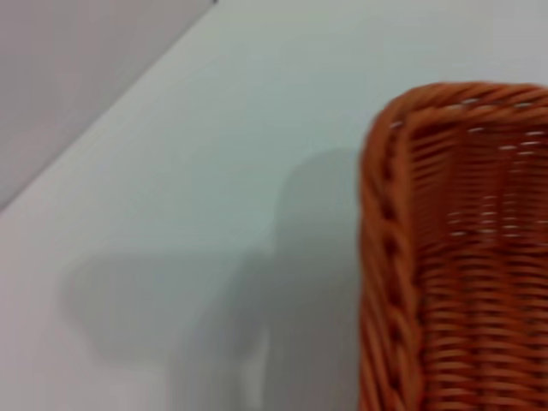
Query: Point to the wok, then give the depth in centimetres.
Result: Not in frame.
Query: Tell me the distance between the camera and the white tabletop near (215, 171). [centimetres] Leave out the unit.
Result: 30.9
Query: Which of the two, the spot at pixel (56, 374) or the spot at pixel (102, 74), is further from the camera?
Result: spot at pixel (102, 74)
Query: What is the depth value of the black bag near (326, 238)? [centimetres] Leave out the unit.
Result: No black bag in this image.
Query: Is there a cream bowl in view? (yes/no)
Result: No.
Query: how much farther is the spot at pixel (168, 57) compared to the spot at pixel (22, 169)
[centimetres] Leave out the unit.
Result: 5.2
